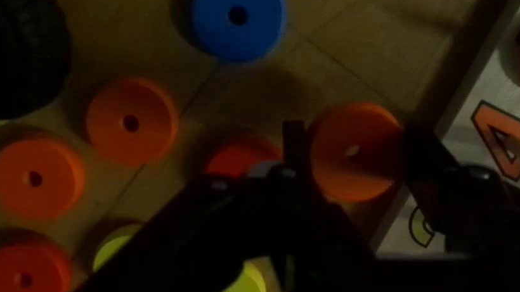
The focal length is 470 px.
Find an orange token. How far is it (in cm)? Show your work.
Position in the image: (351, 173)
Edge pixels: (355, 203), (356, 102)
Size in the image = sqrt((356 - 355)^2 + (203 - 102)^2) = 101 px
Actual size ≈ 3.6 cm
Depth = focal length * actual size / size in the image = 470 * 3.6 / 101 = 16.8 cm
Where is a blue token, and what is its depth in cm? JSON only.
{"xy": [238, 37], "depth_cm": 18.5}
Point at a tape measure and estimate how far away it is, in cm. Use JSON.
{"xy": [11, 31], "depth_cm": 15.9}
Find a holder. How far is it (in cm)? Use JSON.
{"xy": [498, 82], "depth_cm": 19.2}
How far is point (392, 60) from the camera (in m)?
0.20
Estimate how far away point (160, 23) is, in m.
0.19
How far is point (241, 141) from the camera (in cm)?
19.7
